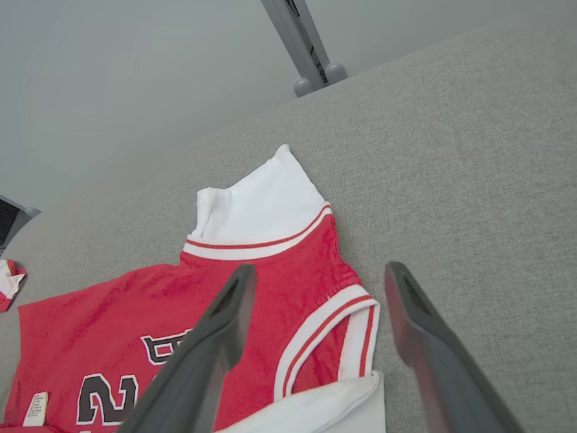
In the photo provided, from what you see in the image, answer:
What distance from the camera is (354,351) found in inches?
7.67

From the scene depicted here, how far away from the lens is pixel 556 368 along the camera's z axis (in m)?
0.14

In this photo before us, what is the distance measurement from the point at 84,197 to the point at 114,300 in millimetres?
309

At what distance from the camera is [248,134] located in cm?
41.5

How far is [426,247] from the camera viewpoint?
21.2 centimetres

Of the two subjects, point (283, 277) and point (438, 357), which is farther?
point (283, 277)

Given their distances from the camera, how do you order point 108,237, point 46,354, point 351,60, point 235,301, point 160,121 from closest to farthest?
point 235,301, point 46,354, point 108,237, point 351,60, point 160,121

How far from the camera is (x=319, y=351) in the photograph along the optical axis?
0.675 feet

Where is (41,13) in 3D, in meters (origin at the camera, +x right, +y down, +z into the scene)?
(-0.427, -0.351, 0.598)

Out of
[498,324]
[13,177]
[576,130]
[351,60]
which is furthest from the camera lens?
[13,177]

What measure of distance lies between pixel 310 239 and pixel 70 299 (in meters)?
0.29

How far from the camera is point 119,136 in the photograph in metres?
0.81

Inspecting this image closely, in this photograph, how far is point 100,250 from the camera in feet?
1.35

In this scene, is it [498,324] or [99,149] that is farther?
[99,149]

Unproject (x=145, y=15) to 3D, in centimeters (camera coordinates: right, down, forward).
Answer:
(-24.5, -34.5, 59.6)

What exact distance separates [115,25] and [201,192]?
474 millimetres

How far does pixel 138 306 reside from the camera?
30.8 cm

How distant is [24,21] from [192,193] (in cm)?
52.8

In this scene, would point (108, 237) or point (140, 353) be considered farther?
point (108, 237)

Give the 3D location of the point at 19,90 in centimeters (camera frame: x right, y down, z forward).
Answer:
(-56.1, -26.2, 71.9)

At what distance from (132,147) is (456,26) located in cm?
75.6

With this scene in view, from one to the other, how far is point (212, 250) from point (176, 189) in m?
0.15

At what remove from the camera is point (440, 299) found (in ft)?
0.62
